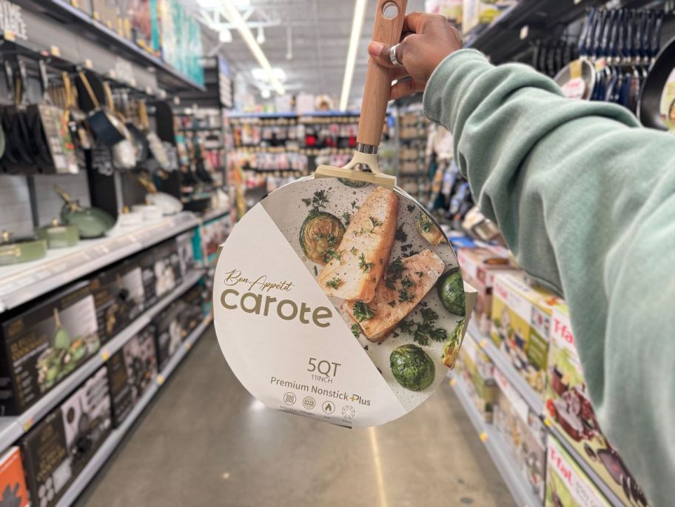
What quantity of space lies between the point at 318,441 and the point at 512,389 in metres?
1.11

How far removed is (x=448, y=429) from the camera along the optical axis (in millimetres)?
2748

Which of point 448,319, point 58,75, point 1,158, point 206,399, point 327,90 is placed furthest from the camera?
point 327,90

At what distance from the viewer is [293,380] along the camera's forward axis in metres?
0.69

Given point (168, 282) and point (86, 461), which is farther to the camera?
point (168, 282)

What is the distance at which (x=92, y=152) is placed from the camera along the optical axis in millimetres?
2691

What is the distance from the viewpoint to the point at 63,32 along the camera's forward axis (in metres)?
2.44

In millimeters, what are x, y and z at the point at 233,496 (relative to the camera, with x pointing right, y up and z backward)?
(-487, -1135, -2184)

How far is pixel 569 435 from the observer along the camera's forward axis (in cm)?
156

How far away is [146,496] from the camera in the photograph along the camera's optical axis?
219 centimetres

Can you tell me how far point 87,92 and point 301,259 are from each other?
240 centimetres

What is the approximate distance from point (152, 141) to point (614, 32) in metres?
2.76

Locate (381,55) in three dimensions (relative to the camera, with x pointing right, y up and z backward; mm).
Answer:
(62, 279, -659)

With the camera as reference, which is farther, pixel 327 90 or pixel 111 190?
pixel 327 90

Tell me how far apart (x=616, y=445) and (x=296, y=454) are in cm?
237

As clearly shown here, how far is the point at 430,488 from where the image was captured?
2.23 metres

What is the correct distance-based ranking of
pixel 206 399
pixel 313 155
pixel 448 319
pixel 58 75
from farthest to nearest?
1. pixel 313 155
2. pixel 206 399
3. pixel 58 75
4. pixel 448 319

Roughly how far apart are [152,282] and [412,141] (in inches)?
179

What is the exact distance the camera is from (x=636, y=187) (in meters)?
0.36

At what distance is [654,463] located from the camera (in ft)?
1.03

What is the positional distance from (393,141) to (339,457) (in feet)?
16.6

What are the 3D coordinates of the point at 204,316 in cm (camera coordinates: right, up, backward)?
(-125, -60, -439)

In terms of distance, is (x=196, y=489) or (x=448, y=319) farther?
(x=196, y=489)
